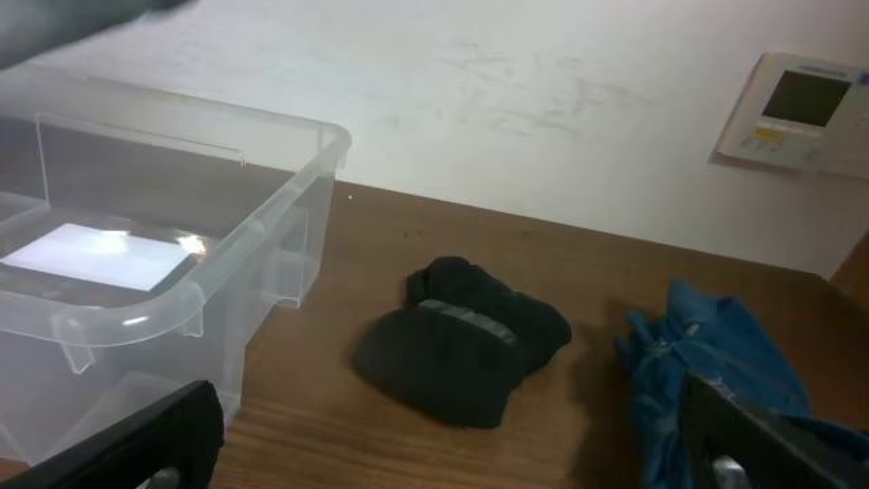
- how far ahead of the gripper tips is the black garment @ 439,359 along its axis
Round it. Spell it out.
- Seventeen centimetres.
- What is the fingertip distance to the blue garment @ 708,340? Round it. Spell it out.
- Thirty-three centimetres.
